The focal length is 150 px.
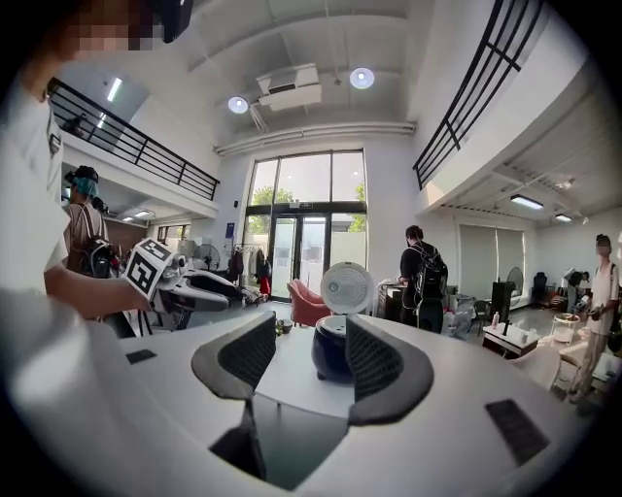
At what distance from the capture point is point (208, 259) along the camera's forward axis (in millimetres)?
3329

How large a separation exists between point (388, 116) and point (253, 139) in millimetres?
3995

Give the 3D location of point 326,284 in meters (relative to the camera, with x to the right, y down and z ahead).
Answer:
(0.076, 0.206, 0.727)

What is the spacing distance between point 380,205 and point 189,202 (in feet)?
16.482

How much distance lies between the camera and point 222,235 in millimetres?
4006

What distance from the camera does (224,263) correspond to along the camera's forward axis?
3.855m

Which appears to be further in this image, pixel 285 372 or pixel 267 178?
pixel 267 178

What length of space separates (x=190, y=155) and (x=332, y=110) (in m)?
4.314

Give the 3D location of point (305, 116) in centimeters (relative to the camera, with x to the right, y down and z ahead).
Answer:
(-15.9, -381.2, 357.9)

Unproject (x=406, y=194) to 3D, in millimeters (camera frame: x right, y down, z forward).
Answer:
(2251, -1172, 3009)

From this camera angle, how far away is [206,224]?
4.230m

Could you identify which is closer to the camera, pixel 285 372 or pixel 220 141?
pixel 285 372

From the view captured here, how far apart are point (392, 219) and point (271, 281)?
3345mm

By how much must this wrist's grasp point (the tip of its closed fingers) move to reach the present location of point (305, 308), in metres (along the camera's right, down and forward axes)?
(-0.071, 0.879, 1.931)

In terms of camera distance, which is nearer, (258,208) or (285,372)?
(285,372)

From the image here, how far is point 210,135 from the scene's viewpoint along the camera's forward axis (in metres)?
3.558

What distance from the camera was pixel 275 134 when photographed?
3.646 meters

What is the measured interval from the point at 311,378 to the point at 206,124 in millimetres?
6050

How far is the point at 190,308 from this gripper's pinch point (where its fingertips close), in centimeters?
21.6

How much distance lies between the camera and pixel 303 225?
375.7 cm

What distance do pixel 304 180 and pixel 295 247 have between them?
1.905 meters

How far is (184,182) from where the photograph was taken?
3171mm

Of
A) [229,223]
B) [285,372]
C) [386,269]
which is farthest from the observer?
[229,223]

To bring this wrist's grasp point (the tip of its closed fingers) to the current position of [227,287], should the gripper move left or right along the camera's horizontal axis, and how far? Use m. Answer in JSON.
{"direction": "left", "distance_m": 0.158}

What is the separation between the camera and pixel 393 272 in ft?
9.580

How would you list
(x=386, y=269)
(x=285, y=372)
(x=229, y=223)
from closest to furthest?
(x=285, y=372) < (x=386, y=269) < (x=229, y=223)

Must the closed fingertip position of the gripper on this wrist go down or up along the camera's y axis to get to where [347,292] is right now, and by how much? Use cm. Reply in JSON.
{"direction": "down", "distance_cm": 19.2}
